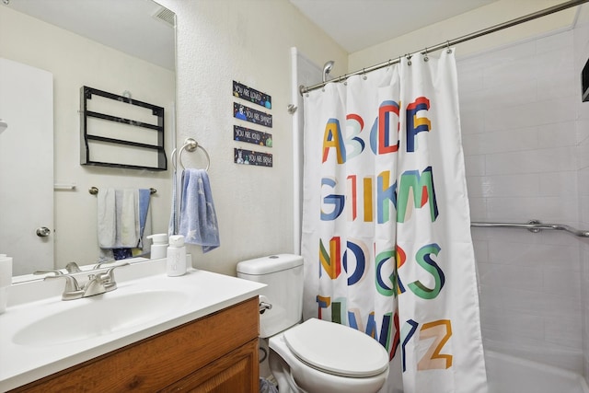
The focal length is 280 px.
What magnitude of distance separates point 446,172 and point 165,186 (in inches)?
50.9

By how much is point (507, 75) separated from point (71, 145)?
7.73 ft

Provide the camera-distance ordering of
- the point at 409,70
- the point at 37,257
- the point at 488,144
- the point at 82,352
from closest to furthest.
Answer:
the point at 82,352, the point at 37,257, the point at 409,70, the point at 488,144

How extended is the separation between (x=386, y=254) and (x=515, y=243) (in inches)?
37.9

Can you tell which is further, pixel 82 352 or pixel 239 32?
pixel 239 32

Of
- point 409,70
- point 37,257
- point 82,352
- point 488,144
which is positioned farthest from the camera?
point 488,144

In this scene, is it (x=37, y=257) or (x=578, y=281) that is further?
(x=578, y=281)

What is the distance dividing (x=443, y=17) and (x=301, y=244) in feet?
6.26

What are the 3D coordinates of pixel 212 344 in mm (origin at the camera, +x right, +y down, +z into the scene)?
(-235, 422, 793)

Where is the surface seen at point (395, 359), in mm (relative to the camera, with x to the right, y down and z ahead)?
(550, 888, 1518)

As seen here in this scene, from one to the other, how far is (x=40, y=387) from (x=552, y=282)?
229 cm

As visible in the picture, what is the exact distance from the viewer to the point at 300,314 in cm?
153

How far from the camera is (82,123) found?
95 cm

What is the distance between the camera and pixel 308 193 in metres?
1.81

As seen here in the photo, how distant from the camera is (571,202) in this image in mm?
1609

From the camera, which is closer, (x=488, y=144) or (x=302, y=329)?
(x=302, y=329)

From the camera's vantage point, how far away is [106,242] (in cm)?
100

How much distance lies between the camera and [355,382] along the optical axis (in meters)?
1.01

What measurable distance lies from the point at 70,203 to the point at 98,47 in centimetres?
57

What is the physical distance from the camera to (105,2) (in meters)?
1.03

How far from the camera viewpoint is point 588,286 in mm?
1451

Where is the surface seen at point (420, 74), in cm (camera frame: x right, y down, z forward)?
(62, -61, 138)

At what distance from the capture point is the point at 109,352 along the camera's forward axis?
23.0 inches
